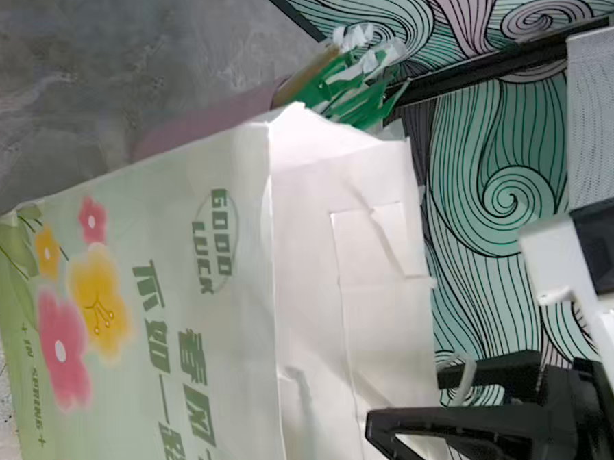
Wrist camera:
<question>Quick one: depth of pixel x=462, y=118? (in cm)</question>
<answer>approximately 86.9 centimetres</answer>
<question>Need depth of pixel x=202, y=22 from the camera. (in cm)</question>
<answer>approximately 50.6 centimetres</answer>
<question>How far into the scene is pixel x=358, y=85, counting from the camera? (in cm)</question>
<answer>approximately 30.2 centimetres</answer>
